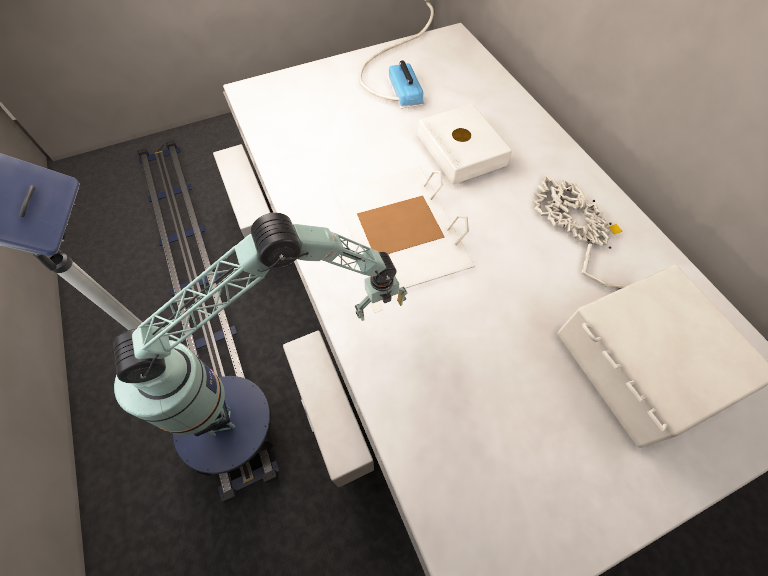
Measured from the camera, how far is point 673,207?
2.357 meters

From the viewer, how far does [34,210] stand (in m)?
1.028

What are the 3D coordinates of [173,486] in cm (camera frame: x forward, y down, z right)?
(230.0, 106.6, -113.0)

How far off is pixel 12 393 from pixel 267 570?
1.521 metres

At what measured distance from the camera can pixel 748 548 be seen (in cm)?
217.0

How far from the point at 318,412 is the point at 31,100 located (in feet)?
10.272

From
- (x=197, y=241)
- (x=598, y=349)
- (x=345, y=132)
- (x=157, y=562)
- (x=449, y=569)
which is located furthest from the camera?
(x=197, y=241)

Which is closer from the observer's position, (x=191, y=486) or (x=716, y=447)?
(x=716, y=447)

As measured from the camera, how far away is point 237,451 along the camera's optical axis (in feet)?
7.033

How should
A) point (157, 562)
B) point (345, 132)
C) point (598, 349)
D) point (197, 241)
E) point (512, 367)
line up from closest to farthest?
point (598, 349) → point (512, 367) → point (157, 562) → point (345, 132) → point (197, 241)

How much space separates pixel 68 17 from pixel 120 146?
38.85 inches

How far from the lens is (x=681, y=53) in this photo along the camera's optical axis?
2.025 metres

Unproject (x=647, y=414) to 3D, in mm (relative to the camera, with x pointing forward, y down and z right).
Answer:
(1569, 463, 965)

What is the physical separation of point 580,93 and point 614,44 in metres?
0.355

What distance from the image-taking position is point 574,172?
2440 mm

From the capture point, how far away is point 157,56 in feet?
10.457

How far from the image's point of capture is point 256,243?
1.176 metres

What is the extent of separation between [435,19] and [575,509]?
13.042 feet

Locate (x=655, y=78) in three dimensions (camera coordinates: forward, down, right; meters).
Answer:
(2.185, -1.069, 1.385)

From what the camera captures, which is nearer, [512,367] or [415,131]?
[512,367]

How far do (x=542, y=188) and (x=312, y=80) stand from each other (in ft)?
5.431

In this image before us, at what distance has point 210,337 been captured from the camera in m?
2.696

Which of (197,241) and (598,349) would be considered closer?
(598,349)
